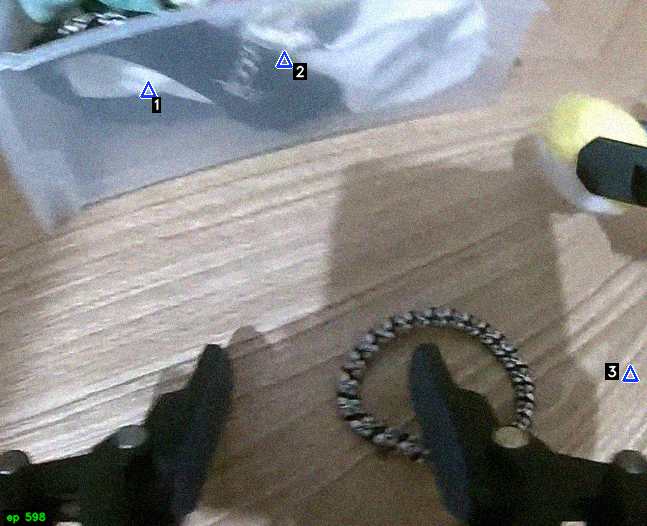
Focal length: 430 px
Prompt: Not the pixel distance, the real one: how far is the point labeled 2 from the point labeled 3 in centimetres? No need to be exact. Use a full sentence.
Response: In the real scene, the point labeled 2 and the point labeled 3 are separated by 19 centimetres, point to point.

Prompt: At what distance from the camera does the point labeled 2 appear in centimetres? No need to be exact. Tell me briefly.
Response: The point labeled 2 is at a depth of 15 centimetres.

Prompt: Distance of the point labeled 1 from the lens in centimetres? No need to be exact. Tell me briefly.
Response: The point labeled 1 is at a depth of 13 centimetres.

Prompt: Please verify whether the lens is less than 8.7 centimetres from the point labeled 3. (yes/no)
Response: no

